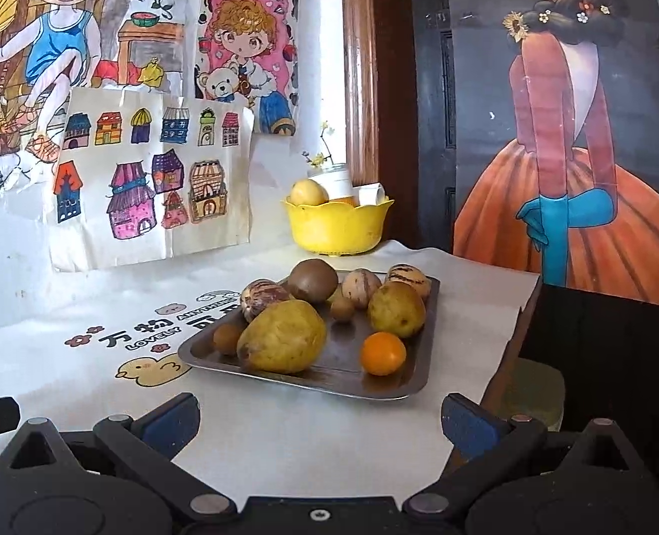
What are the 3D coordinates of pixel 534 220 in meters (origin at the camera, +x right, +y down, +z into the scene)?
(0.504, -0.127, 0.821)

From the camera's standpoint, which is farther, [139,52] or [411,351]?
[139,52]

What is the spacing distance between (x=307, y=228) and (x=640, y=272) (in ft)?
2.674

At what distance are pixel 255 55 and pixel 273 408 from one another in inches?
26.01

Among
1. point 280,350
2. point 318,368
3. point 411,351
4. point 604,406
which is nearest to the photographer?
point 280,350

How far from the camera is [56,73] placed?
357mm

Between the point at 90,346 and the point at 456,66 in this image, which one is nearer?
the point at 90,346

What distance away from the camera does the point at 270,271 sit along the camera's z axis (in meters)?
0.604

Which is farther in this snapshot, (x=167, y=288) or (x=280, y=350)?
(x=167, y=288)

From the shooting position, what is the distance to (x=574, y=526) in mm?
40

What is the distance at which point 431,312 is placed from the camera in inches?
14.68

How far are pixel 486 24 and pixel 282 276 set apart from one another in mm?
824

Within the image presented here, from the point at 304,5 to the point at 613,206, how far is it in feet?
2.823

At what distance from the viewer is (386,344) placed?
27.9 centimetres

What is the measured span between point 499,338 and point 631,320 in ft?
2.332

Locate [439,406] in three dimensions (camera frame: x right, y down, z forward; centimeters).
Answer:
(7.7, 9.5, 24.1)

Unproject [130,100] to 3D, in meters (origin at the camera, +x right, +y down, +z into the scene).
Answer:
(-0.287, -0.253, 0.454)

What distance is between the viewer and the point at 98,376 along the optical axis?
269mm

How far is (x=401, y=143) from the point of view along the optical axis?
2.804 feet

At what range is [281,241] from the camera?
2.555 ft

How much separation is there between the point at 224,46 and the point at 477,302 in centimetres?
60.0

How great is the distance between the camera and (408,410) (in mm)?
237

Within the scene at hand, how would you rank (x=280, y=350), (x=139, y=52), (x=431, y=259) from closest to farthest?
(x=280, y=350)
(x=139, y=52)
(x=431, y=259)
